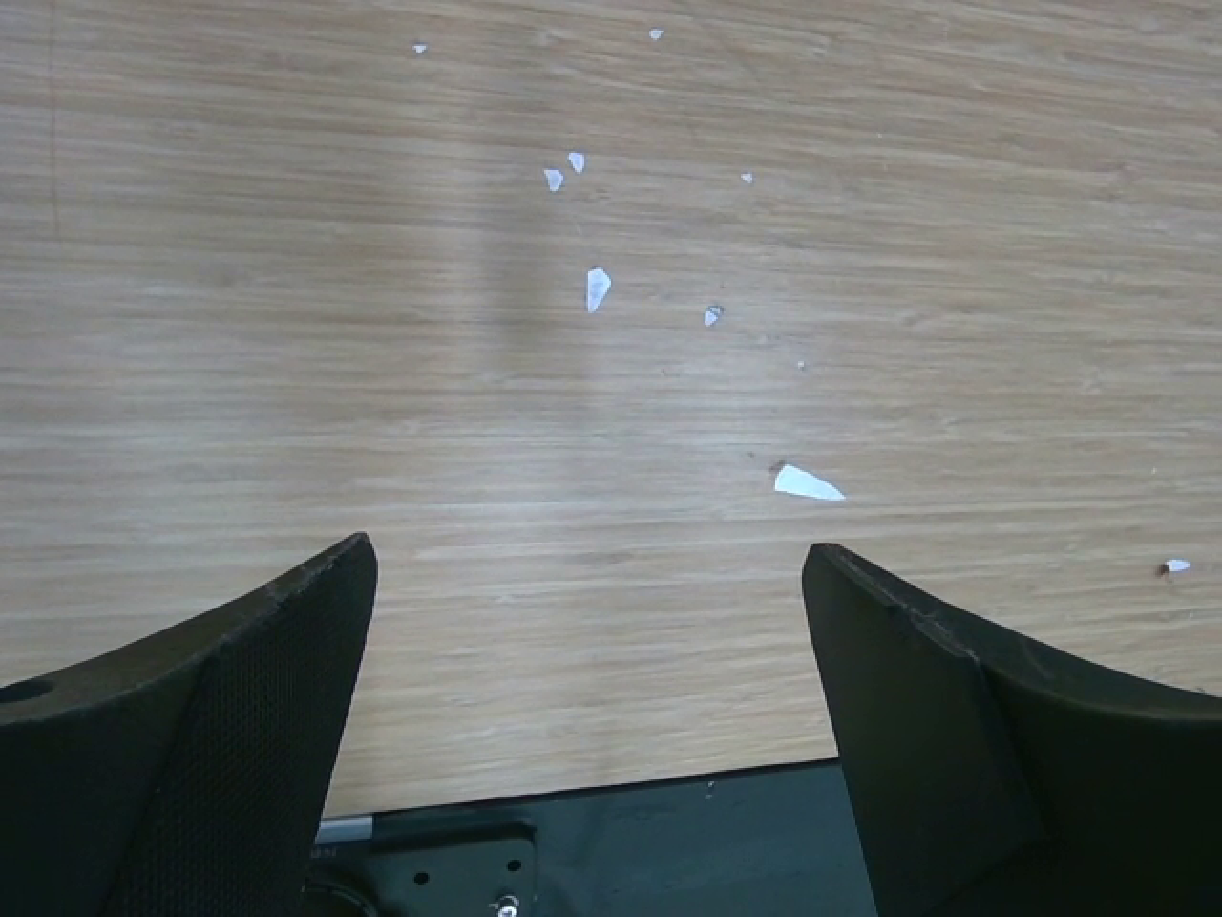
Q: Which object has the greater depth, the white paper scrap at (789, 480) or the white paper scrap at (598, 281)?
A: The white paper scrap at (789, 480).
